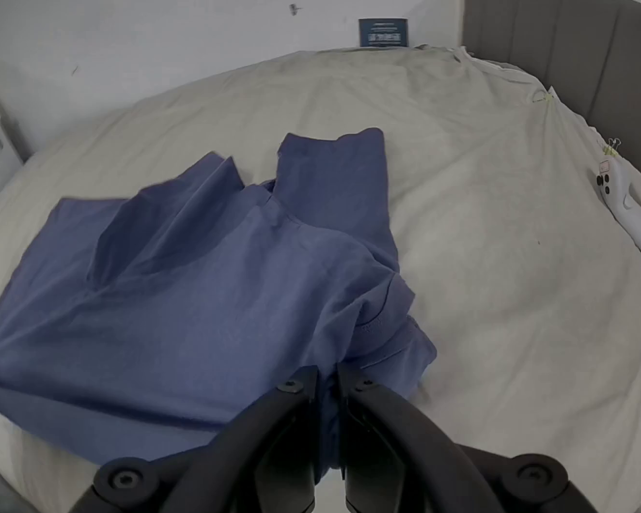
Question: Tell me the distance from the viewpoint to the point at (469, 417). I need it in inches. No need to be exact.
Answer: Somewhere near 6 in.

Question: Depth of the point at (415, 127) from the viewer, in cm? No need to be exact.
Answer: I'd say 33 cm.

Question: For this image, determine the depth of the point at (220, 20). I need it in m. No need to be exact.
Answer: Estimated at 0.68 m.

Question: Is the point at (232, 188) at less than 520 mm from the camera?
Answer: yes

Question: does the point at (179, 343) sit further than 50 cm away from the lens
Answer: no

